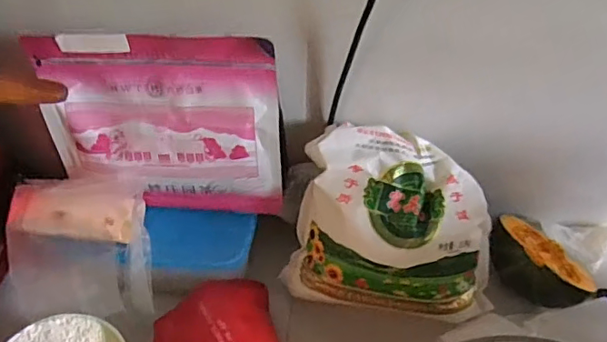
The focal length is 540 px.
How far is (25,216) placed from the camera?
0.550 meters

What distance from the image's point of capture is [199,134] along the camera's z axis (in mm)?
555

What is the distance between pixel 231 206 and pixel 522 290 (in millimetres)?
334

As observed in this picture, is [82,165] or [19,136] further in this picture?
[19,136]

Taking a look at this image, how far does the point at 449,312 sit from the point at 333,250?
0.134 meters

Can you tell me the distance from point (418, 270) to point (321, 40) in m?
0.249

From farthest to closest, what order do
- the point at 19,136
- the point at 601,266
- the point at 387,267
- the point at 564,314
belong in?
the point at 19,136 > the point at 601,266 > the point at 564,314 > the point at 387,267

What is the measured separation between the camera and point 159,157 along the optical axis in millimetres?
573

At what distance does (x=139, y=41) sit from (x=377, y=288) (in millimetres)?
332

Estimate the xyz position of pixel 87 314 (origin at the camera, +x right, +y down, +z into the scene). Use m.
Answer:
(-0.211, 0.140, 0.529)

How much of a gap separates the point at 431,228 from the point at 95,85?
0.358 metres

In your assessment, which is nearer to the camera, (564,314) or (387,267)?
(387,267)

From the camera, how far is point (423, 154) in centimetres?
57.1

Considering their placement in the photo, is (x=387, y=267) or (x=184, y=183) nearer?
(x=387, y=267)

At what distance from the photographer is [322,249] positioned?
0.560 m

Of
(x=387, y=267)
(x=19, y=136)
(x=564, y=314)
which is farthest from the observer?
(x=19, y=136)

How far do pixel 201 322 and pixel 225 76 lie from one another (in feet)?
0.773

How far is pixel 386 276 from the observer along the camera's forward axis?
1.750 ft

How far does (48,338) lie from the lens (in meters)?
0.508

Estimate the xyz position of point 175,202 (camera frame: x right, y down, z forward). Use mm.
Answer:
(-141, 35, 597)

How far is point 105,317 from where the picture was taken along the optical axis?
1.720 ft

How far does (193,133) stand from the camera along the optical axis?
555 mm

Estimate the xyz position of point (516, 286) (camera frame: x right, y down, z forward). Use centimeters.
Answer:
(23.6, 12.8, 60.0)
